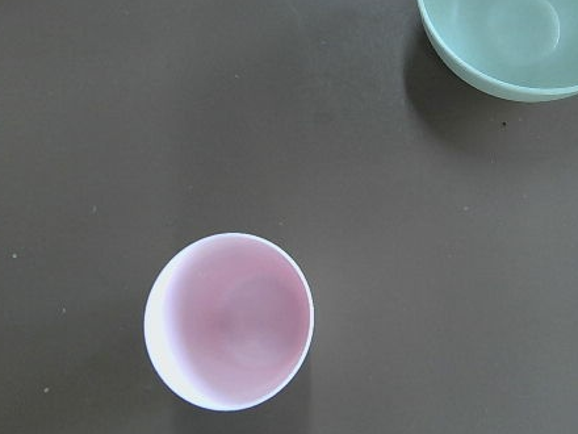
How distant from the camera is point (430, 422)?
33.5cm

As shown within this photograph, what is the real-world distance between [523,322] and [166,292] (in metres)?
0.20

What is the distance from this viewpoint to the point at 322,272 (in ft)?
1.17

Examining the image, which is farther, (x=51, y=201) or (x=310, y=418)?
(x=51, y=201)

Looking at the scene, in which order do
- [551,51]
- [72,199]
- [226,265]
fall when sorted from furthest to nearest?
[72,199]
[551,51]
[226,265]

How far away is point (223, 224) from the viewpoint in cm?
37.1

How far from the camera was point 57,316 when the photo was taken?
0.37 metres

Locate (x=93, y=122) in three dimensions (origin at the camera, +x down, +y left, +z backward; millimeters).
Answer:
(-60, 123, -393)

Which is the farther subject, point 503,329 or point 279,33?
point 279,33

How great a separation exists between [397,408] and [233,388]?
0.10 metres

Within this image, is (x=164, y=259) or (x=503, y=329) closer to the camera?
(x=503, y=329)

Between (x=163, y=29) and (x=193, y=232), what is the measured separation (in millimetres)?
136

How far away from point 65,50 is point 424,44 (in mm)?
234

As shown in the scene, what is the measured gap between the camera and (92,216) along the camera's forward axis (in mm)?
382

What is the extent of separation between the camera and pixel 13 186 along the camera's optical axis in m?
0.39

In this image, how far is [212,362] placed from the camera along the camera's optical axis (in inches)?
13.20

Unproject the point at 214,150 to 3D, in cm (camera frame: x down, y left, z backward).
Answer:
(-4.1, 4.6, -37.9)

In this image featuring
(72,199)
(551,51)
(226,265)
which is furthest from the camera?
(72,199)

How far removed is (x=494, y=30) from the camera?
361 mm

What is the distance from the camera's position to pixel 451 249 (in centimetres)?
35.0

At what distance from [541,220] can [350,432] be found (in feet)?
0.53

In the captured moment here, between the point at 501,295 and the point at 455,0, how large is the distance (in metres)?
0.18

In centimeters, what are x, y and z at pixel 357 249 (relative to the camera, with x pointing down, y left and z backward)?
(1.9, -4.1, -35.7)
